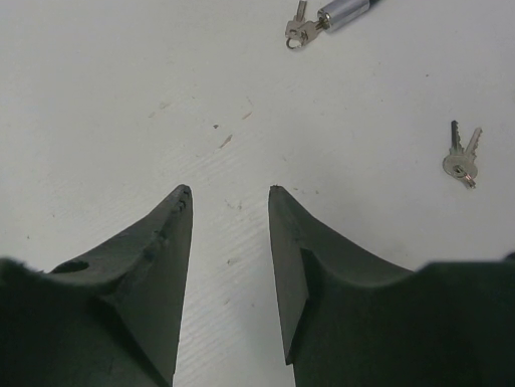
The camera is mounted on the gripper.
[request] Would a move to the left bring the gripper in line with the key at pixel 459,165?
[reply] no
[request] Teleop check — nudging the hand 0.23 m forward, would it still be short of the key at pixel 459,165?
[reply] no
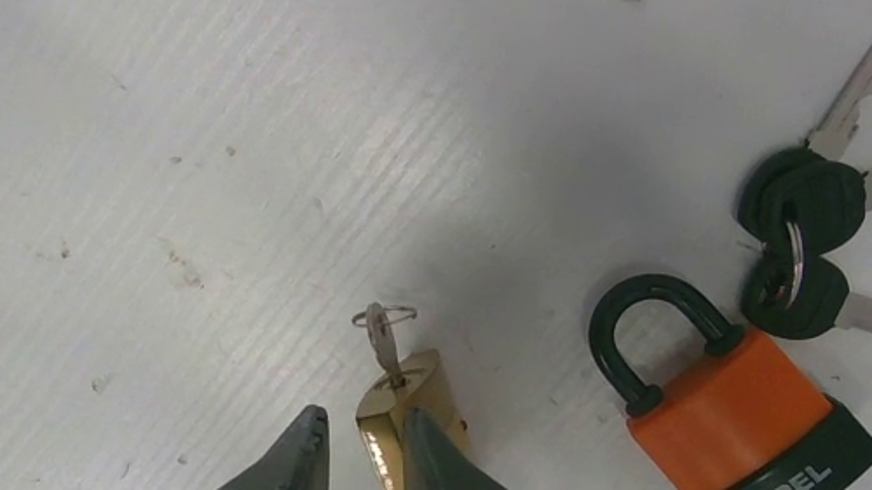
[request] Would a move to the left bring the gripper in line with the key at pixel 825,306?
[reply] no
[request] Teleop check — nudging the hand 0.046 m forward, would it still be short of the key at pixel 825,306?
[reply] no
